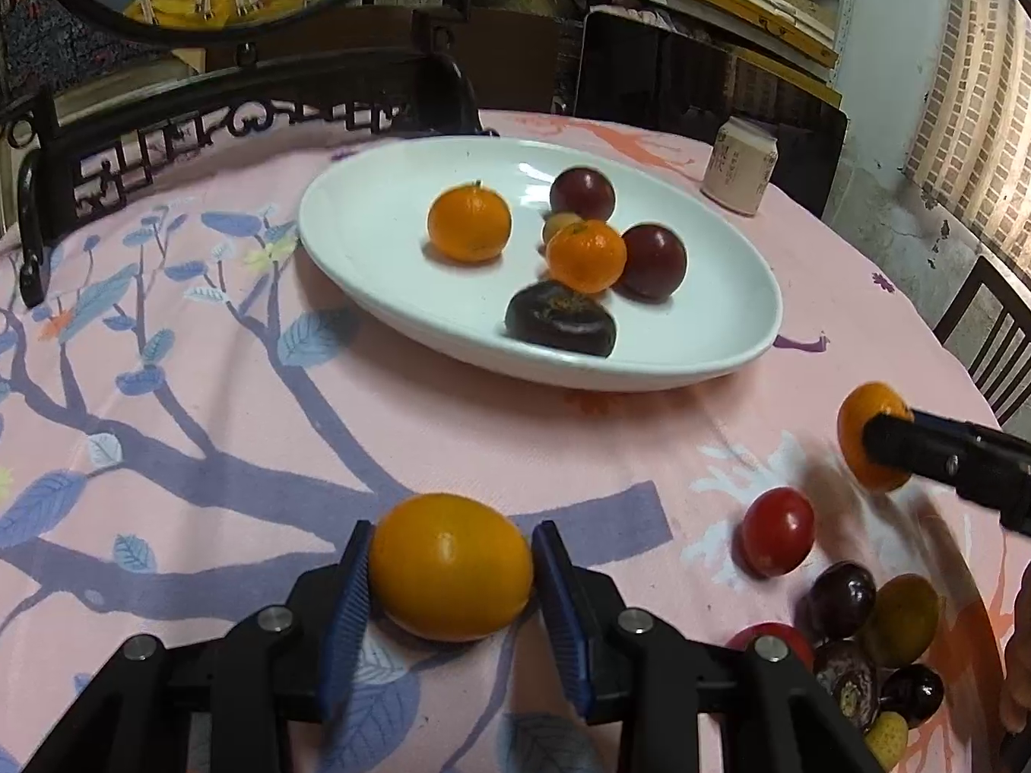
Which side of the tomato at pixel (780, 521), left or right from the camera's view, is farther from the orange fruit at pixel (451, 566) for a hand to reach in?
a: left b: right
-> b
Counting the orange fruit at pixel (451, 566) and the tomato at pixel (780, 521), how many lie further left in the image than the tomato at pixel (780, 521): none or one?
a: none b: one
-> b
